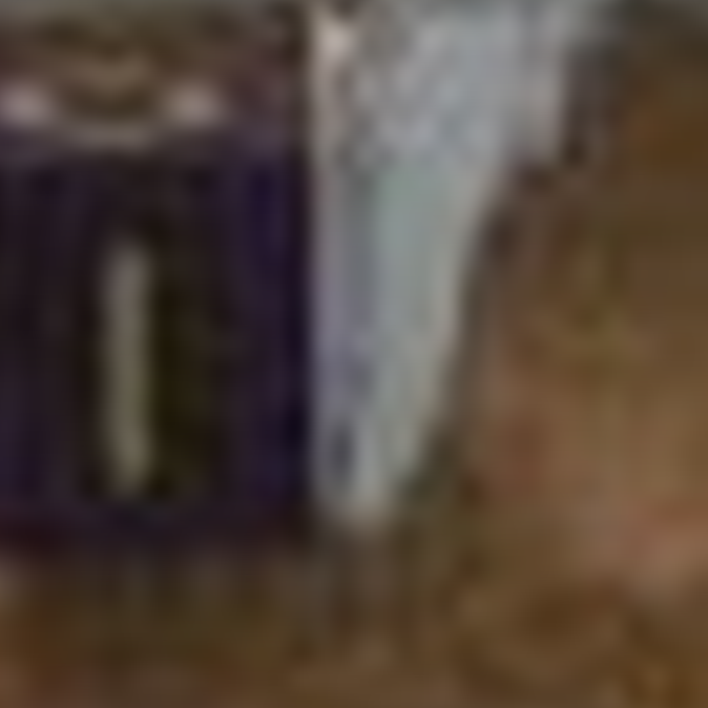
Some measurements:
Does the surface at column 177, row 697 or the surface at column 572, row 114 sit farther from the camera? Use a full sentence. When the surface at column 177, row 697 and the surface at column 572, row 114 are compared by camera distance, the farther is the surface at column 572, row 114.
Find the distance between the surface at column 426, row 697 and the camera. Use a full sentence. The surface at column 426, row 697 is at a depth of 7.3 inches.
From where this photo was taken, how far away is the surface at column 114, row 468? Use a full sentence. From the lens, the surface at column 114, row 468 is about 7.2 inches away.
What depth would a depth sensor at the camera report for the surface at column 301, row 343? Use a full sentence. The z-distance from the camera to the surface at column 301, row 343 is 7.0 inches.
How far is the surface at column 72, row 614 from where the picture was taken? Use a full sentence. The distance from the camera to the surface at column 72, row 614 is 7.8 inches.
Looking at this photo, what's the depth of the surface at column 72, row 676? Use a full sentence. The surface at column 72, row 676 sits 7.3 inches from the camera.
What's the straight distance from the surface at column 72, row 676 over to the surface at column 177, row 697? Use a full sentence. The vector from the surface at column 72, row 676 to the surface at column 177, row 697 has a length of 0.4 inches.
